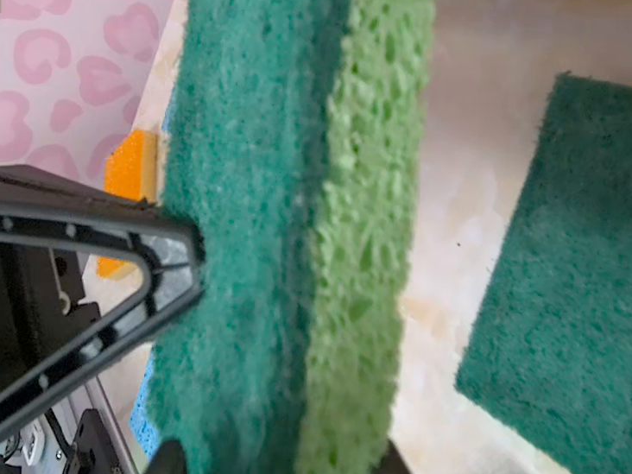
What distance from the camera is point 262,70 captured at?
0.311 ft

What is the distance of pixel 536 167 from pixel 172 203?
14.2 cm

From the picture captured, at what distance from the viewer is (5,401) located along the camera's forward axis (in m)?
0.141

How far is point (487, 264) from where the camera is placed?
0.252 metres

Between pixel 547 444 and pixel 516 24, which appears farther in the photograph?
pixel 516 24

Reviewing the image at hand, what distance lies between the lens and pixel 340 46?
0.256ft

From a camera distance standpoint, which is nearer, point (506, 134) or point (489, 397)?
point (489, 397)

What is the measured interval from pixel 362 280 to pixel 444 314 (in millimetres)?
189

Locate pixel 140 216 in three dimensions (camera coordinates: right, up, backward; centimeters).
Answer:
(-4.1, 0.5, -13.3)

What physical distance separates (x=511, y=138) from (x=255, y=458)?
7.78 inches

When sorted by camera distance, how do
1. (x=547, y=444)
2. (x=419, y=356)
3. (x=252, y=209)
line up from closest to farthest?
(x=252, y=209) → (x=547, y=444) → (x=419, y=356)

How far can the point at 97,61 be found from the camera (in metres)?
0.619

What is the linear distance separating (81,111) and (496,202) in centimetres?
52.5

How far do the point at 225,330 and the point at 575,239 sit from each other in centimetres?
14.6

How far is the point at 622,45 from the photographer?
0.219 metres

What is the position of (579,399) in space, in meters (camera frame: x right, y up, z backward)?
(0.082, -0.046, -0.200)

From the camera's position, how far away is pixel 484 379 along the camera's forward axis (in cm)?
22.5

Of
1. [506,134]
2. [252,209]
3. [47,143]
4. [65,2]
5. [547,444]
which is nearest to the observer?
[252,209]

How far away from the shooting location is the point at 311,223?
0.080 meters

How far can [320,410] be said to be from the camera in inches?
3.30

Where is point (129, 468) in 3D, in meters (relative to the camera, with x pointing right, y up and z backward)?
(-0.143, -0.159, -0.458)

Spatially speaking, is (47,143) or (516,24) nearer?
(516,24)

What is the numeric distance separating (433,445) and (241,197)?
19.2 cm
